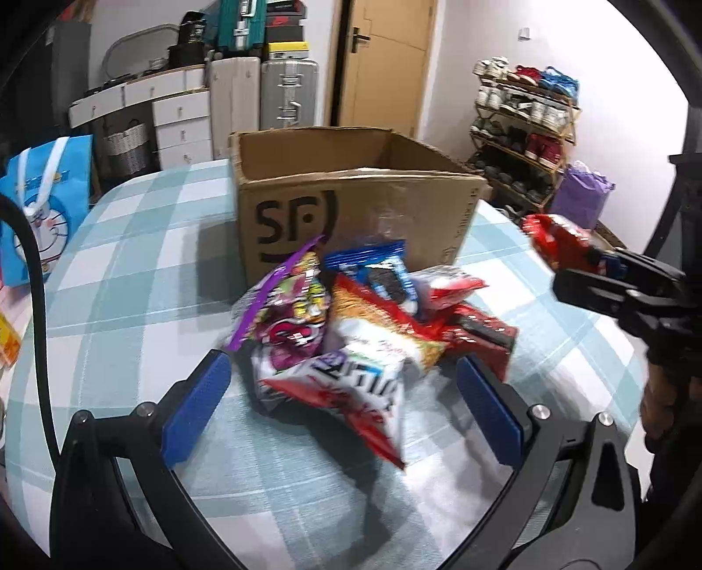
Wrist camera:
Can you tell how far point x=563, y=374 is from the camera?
22.1 centimetres
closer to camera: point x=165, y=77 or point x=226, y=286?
point x=226, y=286
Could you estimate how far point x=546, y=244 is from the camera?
15.3 centimetres
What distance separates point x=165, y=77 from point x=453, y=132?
252.5 centimetres
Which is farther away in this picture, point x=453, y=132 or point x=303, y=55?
point x=453, y=132
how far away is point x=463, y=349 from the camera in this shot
20.9 centimetres
